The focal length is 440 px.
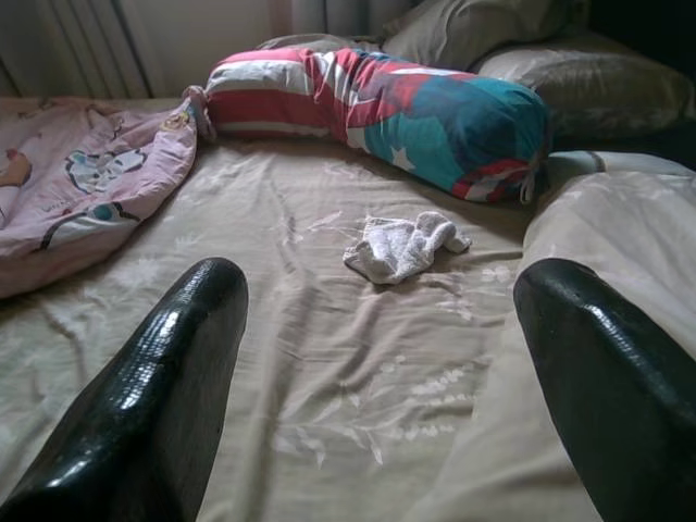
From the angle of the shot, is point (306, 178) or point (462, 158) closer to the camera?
point (462, 158)

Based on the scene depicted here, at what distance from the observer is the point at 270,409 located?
47.1cm

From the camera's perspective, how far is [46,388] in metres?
0.513

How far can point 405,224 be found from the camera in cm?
74.3

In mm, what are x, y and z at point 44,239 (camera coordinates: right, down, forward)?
(-469, -34, 665)

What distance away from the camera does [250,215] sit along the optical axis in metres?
0.819

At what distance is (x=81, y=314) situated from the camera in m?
0.621

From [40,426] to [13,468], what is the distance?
1.85 inches

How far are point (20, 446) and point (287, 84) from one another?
815 millimetres

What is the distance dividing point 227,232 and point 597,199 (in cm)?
58.0

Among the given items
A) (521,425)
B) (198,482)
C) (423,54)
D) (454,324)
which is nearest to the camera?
(198,482)

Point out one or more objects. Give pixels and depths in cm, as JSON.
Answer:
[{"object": "cloth", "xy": [404, 246], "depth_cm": 69.1}]

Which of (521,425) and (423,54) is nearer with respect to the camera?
(521,425)

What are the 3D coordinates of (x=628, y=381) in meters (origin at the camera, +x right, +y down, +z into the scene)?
(0.040, 0.017, 0.065)

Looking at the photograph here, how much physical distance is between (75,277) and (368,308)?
1.529ft

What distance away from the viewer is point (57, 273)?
676 millimetres

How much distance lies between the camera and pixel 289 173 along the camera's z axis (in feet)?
3.064

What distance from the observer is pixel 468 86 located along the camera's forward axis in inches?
29.01
